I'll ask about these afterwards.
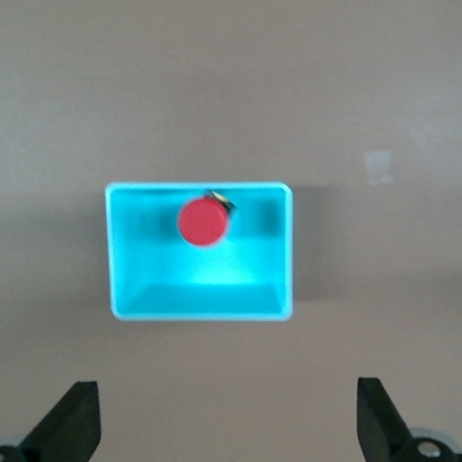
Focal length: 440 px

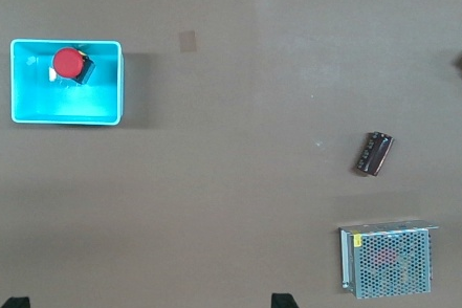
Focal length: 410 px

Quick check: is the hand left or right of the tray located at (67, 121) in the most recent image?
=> right
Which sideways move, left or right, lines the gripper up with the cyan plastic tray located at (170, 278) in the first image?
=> left
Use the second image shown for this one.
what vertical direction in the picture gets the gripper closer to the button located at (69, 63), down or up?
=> up
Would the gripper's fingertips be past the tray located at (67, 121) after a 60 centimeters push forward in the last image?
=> yes
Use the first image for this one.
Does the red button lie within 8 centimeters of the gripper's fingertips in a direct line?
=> no
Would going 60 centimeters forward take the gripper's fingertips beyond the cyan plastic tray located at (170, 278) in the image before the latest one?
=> yes
